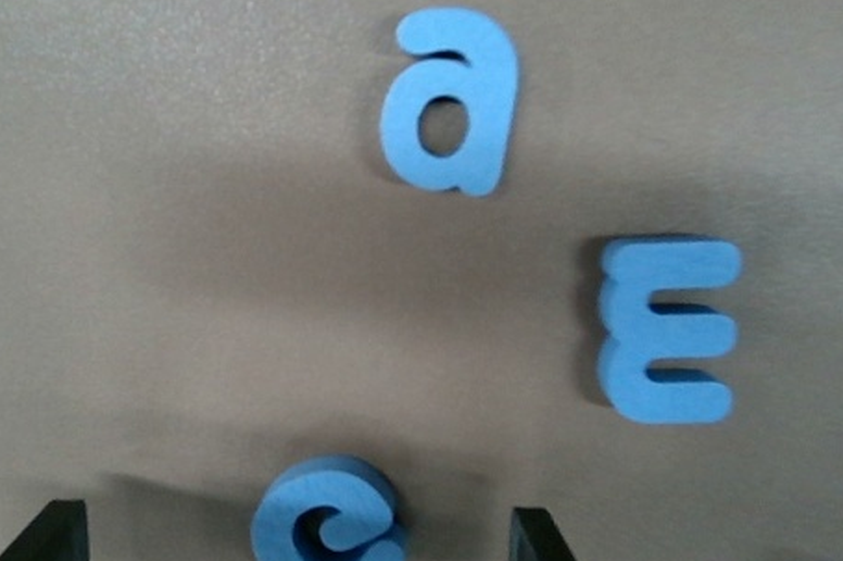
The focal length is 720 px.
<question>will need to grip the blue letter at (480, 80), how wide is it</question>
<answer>Roughly 0.9 inches</answer>
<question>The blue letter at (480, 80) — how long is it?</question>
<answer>Roughly 1.3 inches</answer>
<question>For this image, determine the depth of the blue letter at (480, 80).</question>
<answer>Roughly 5.2 inches</answer>
